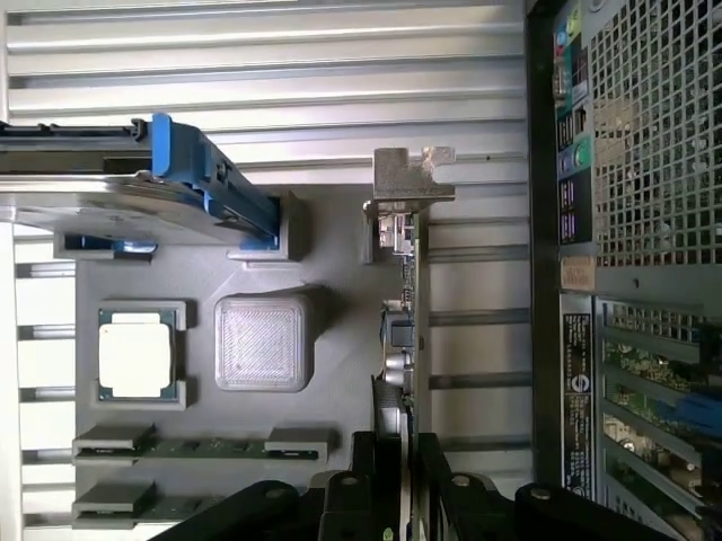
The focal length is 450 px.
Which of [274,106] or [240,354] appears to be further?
[274,106]

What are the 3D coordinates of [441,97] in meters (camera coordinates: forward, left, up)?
(0.264, -0.049, 0.107)

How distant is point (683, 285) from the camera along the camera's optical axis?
151 mm

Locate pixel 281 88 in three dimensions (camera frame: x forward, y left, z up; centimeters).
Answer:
(26.7, 4.7, 11.3)

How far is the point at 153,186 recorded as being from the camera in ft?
0.400

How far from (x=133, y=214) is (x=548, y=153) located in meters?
0.212

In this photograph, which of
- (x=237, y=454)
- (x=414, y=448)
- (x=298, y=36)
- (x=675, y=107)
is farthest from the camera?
(x=298, y=36)

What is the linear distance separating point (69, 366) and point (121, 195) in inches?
7.94

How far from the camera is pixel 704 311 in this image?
0.466 ft

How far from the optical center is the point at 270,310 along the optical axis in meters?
0.124

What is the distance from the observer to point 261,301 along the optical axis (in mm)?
125

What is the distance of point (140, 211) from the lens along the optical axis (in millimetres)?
148

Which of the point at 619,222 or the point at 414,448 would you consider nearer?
the point at 414,448

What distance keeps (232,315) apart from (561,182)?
19.7 cm

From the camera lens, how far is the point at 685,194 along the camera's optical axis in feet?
0.489

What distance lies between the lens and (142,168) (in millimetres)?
115

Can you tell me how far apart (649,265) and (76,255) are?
26.8cm
